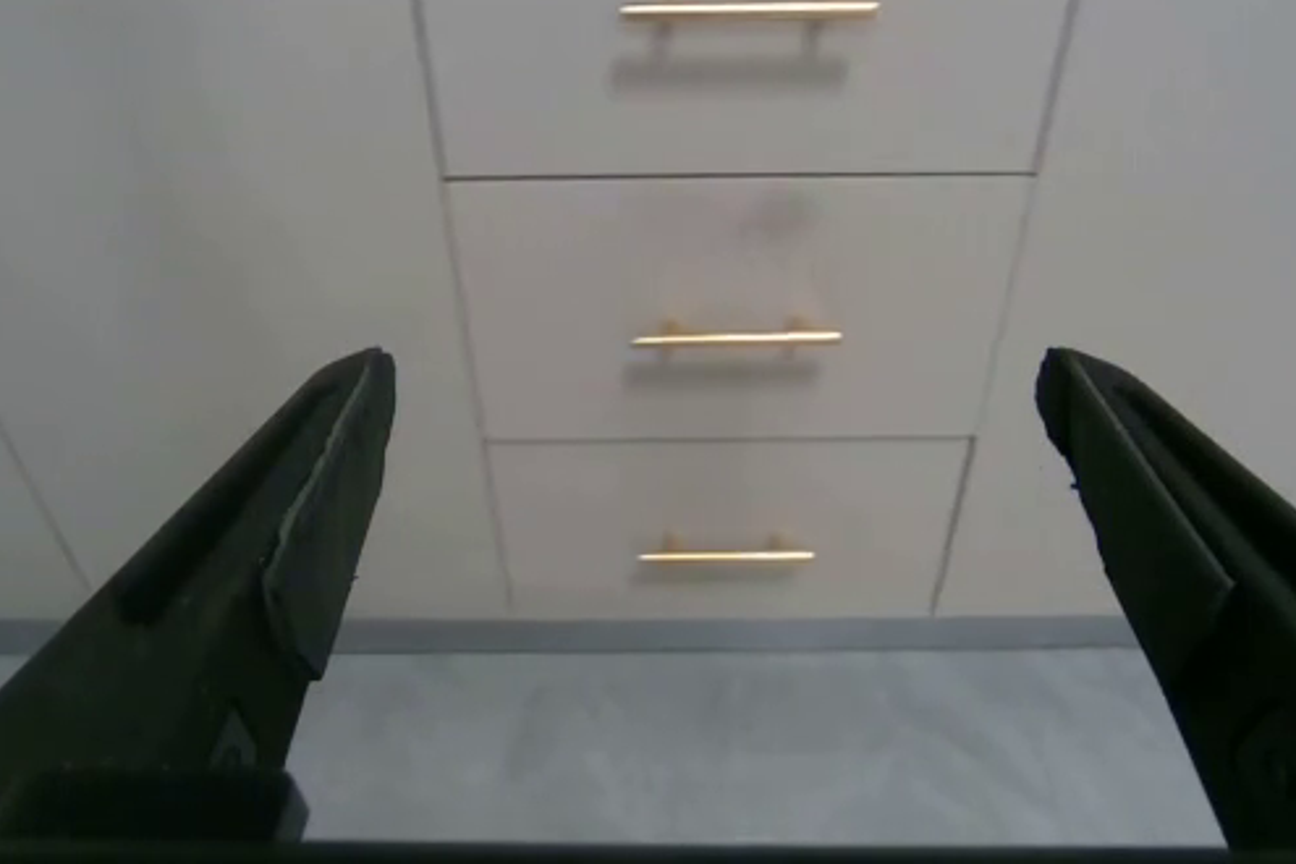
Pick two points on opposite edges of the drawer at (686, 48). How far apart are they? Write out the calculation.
Real size ≈ 39.1 cm
Endpoints: (428, 48), (1056, 48)
Size in pixels = 1056 − 428 = 628 px
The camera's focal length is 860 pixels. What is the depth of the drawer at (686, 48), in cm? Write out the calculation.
Depth = focal length × real size ÷ size in pixels = 860 × 39.1 ÷ 628 = 53.5 cm
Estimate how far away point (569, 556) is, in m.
0.773
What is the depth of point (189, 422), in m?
0.696
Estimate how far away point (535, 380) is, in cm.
66.7
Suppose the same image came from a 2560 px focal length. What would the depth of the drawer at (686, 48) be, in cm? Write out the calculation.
Depth = focal length × real size ÷ size in pixels = 2560 × 39.1 ÷ 628 = 159.4 cm
